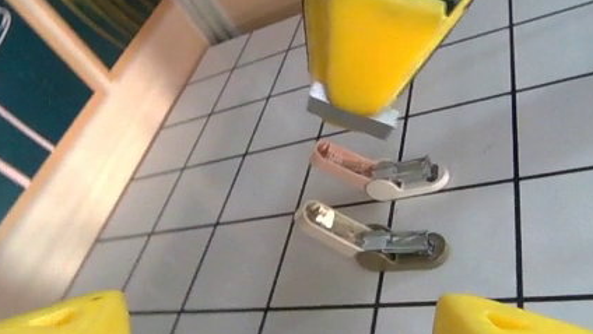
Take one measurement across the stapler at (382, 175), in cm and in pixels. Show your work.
Physical size ≈ 10.9 cm
Endpoints: (312, 163), (445, 186)
Apparent size = √((445 - 312)² + (186 - 163)²) = 135 px
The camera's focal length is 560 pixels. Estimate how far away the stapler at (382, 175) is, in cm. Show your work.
Distance from the camera = focal length × physical size / apparent size = 560 × 10.9 / 135 = 45.2 cm
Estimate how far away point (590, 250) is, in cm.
34.5
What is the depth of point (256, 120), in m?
0.686
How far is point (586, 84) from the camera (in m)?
0.443
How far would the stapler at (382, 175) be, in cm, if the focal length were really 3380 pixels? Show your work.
Distance from the camera = focal length × physical size / apparent size = 3380 × 10.9 / 135 = 272.9 cm
